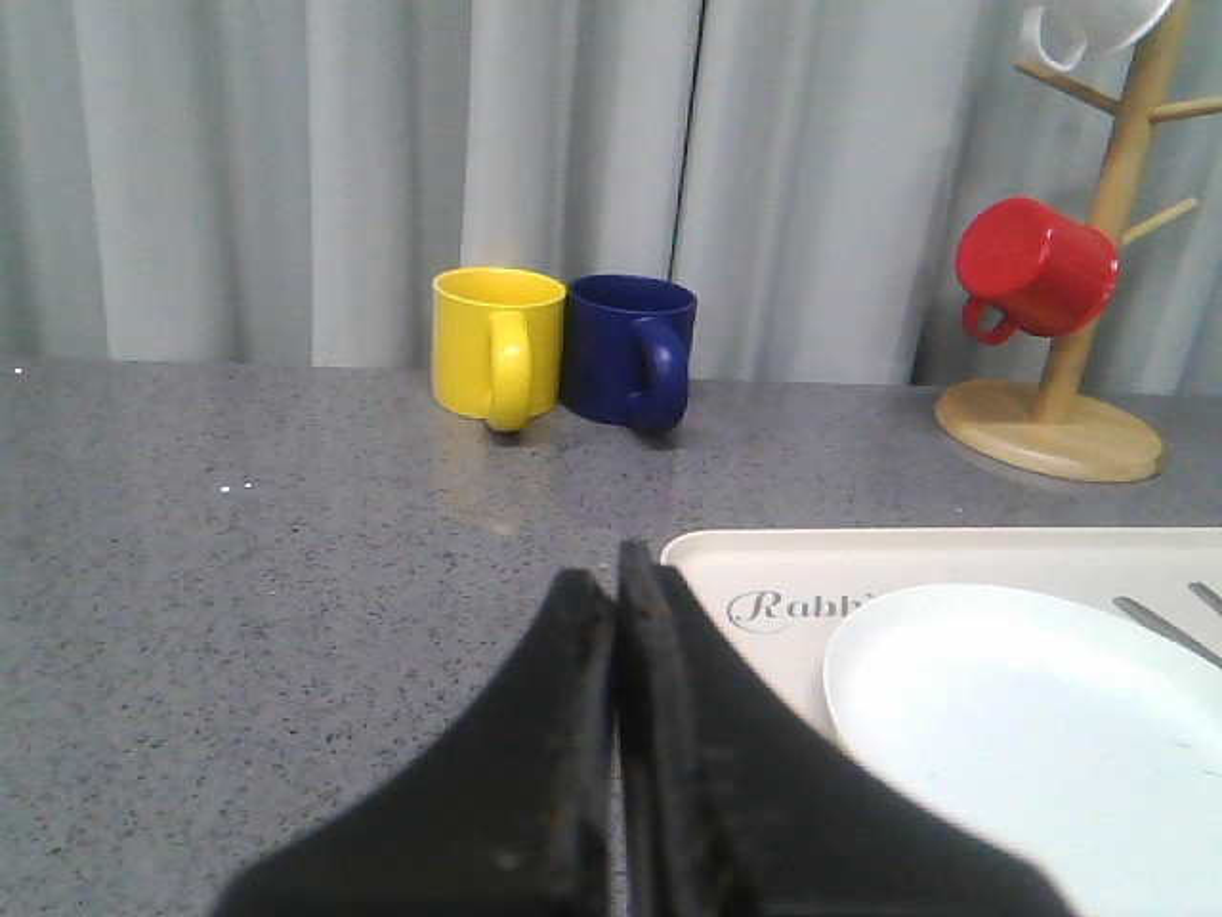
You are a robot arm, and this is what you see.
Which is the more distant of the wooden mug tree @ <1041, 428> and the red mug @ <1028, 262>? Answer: the wooden mug tree
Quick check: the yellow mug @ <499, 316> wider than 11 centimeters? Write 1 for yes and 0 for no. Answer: 0
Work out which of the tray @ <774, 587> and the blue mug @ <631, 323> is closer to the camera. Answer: the tray
